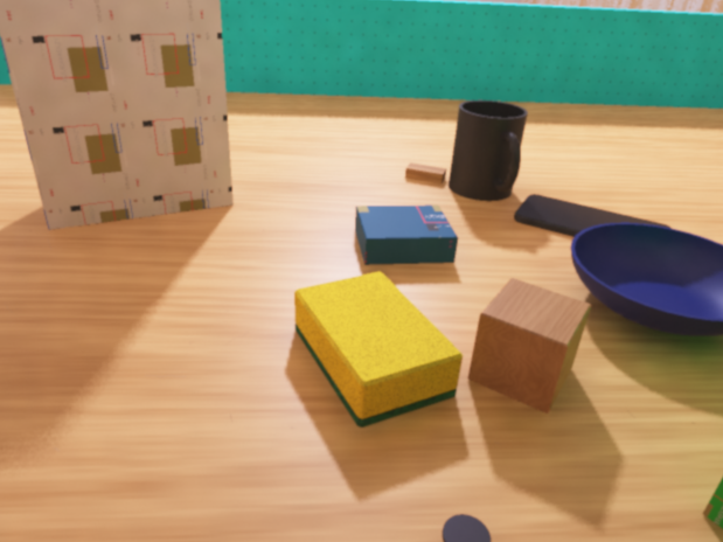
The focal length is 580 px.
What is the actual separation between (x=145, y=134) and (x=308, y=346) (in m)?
0.267

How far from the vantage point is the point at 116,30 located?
46.7 cm

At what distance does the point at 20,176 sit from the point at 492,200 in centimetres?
51.3

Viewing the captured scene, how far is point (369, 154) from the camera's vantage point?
2.427 feet

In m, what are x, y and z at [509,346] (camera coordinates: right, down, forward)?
(0.089, 0.045, 0.345)

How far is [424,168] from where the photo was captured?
671 millimetres

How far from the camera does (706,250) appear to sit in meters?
0.488

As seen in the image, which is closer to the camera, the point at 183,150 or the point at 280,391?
the point at 280,391

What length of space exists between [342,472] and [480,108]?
469 mm

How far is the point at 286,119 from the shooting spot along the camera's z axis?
85.5 centimetres

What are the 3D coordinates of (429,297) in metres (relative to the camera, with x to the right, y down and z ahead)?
(0.054, 0.021, 0.457)

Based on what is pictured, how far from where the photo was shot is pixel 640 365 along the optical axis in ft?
1.302

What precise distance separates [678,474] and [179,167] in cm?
46.3

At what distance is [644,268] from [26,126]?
0.535 metres

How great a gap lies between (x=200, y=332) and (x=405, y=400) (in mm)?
157

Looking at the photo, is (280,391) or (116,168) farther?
(116,168)

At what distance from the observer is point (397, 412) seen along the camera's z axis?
34.0 cm

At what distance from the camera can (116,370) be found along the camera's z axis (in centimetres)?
36.4

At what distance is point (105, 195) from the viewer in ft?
1.726

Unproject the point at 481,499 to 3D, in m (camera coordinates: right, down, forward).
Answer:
(0.062, 0.117, 0.295)
